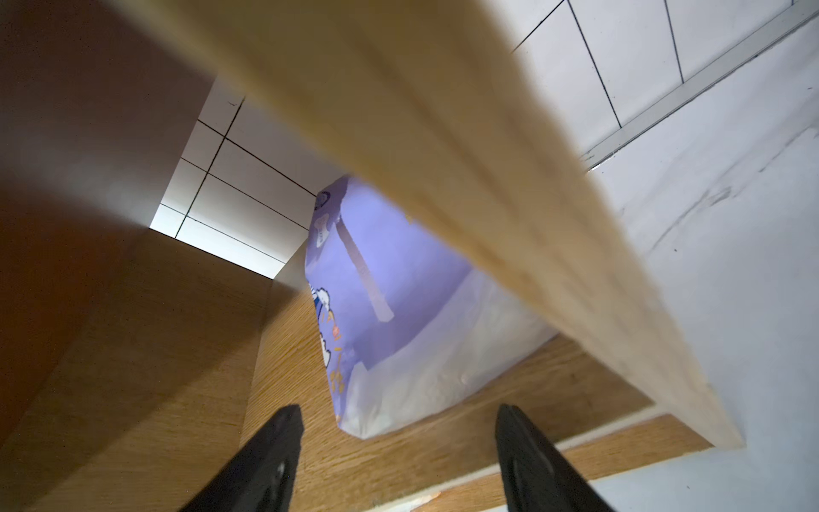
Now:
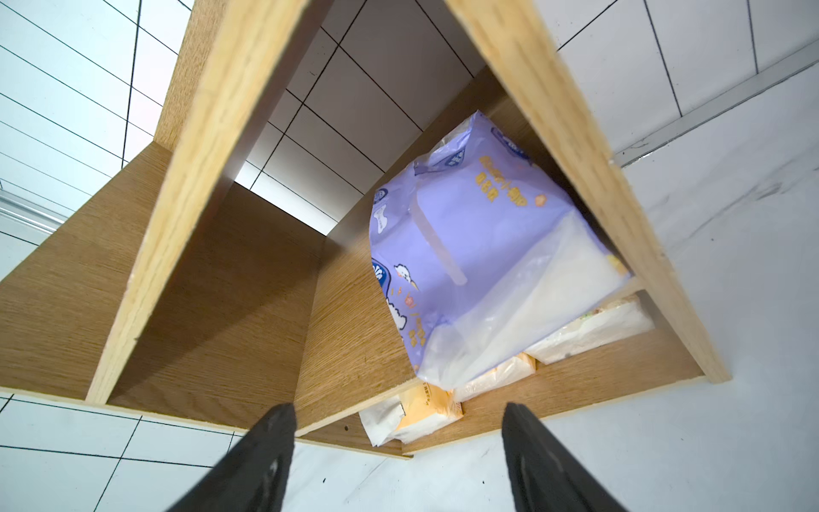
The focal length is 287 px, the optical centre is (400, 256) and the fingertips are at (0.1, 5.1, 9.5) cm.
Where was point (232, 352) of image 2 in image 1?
[134, 463]
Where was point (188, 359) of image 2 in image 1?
[61, 492]
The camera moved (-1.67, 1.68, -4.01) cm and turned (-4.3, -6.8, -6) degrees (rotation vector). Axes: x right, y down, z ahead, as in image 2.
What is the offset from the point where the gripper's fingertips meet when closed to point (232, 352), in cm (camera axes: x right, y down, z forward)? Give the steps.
Same point in image 1: (134, 463)
Lens distortion: small
With the camera's turn undone = (134, 463) rotated by (4.3, 6.8, 6) degrees = (185, 392)
Parallax in x = 185 - 232 = -47 px
Pixels from centre = 185 - 400 = -215 px
Depth = (focal length * move right - pixels from centre * move ahead) / parallax = (287 * (-1.67) - (-215) * (-4.01)) / (-47) = (-479.29 - 862.15) / (-47) = -1341.44 / (-47) = 28.5 cm
Right of the camera ~ -16.7 cm
Down from the camera ~ 8.9 cm
Offset = (right, down, depth) - fingertips = (-16.7, 8.9, 28.5) - (0.1, 5.1, 9.5) = (-16.8, 3.8, 19.0) cm
Between the fingers? no
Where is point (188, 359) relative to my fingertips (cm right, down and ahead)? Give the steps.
Same point in image 1: (61, 492)
Lens distortion: small
With the camera's turn undone = (61, 492) rotated by (4.3, 6.8, 6) degrees = (129, 405)
Parallax in x = 129 - 188 = -59 px
Pixels from centre = 129 - 400 = -271 px
Depth = (focal length * move right - pixels from centre * move ahead) / parallax = (287 * (-1.67) - (-271) * (-4.01)) / (-59) = (-479.29 - 1086.71) / (-59) = -1566 / (-59) = 26.5 cm
Right of the camera ~ -19.6 cm
Down from the camera ~ 9.0 cm
Offset = (right, down, depth) - fingertips = (-19.6, 9.0, 26.5) - (0.1, 5.1, 9.5) = (-19.7, 3.9, 17.0) cm
Between the fingers? no
